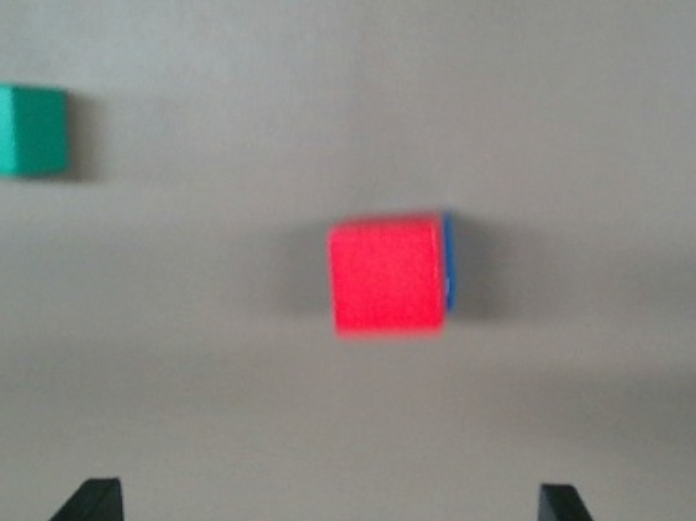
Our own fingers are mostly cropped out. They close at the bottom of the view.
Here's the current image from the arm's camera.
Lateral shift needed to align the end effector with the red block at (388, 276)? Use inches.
Approximately 0.5 in right.
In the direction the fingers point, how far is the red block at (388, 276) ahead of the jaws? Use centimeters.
Looks like 15.7 cm.
